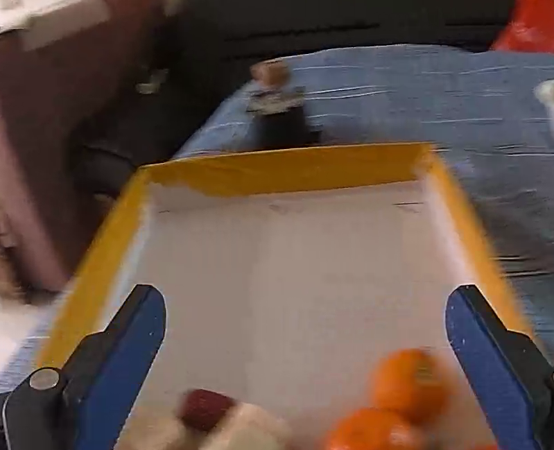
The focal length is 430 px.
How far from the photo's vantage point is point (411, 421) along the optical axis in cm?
16.4

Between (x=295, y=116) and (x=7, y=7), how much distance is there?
94.07 inches

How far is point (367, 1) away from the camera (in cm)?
130.6

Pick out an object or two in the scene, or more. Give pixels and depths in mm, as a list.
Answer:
- yellow-rimmed tray (101, 249): 264 mm

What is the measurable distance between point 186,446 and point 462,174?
0.943 feet

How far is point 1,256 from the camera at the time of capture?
1315 mm

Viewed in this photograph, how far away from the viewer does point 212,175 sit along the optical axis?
33.5 cm

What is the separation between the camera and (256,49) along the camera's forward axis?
1465mm

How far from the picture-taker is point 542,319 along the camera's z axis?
209 millimetres

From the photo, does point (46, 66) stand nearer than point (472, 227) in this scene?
No

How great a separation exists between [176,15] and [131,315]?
1.685m

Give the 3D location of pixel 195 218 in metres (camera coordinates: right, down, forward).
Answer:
(-0.065, -0.005, 0.335)

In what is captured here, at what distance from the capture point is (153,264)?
298 mm

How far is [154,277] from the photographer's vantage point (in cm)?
28.7

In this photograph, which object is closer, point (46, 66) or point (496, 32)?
point (46, 66)

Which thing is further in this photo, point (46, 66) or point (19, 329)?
point (19, 329)

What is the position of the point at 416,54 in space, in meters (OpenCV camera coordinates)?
(0.213, -0.258, 0.591)

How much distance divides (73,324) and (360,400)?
160 millimetres
